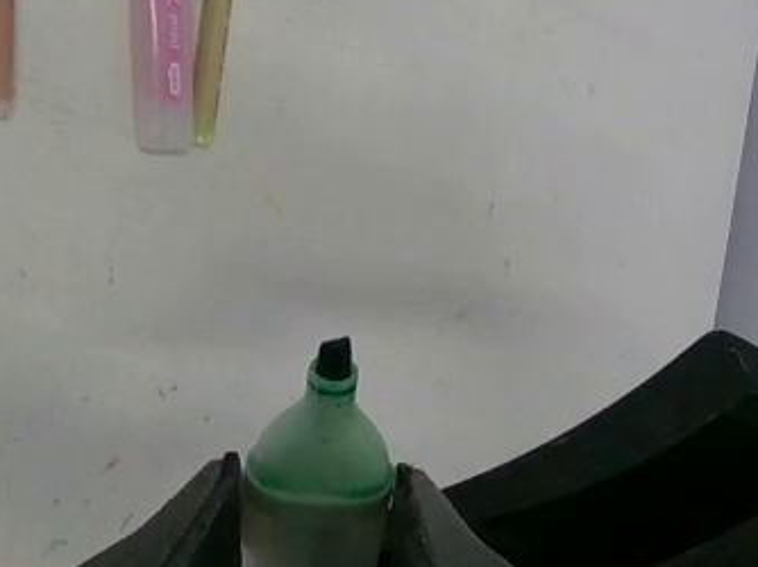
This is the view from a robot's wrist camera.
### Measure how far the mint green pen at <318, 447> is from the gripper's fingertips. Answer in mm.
18 millimetres

